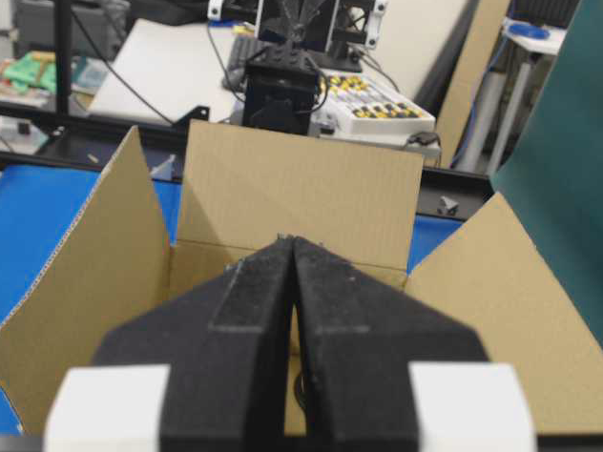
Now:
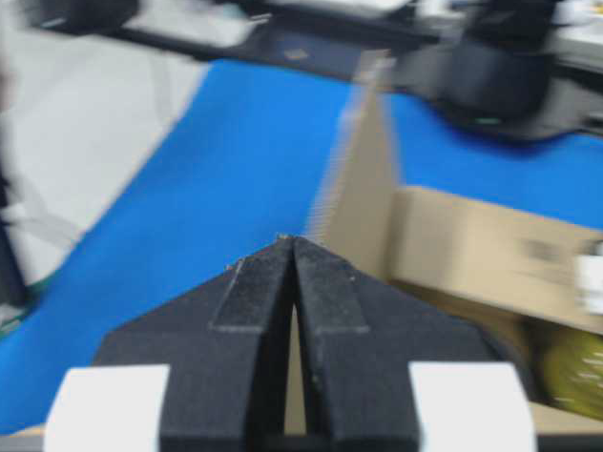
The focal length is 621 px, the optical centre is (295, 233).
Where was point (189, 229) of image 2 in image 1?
out of view
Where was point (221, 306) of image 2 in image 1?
on the gripper
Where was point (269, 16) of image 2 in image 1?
[62, 129]
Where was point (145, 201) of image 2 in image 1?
out of view
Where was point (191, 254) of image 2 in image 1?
out of view
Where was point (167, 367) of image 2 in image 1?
on the gripper
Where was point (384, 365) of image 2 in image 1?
on the gripper
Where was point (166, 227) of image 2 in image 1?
out of view
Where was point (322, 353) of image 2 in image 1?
on the gripper
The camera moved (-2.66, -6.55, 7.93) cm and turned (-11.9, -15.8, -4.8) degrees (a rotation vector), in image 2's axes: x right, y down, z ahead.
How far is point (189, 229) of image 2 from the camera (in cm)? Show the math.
Same point in image 1: out of view, so can't triangulate
Estimated depth: about 49.8 cm
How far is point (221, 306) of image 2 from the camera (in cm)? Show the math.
Same point in image 1: it moves with the camera, so can't triangulate
Estimated depth: about 10.9 cm
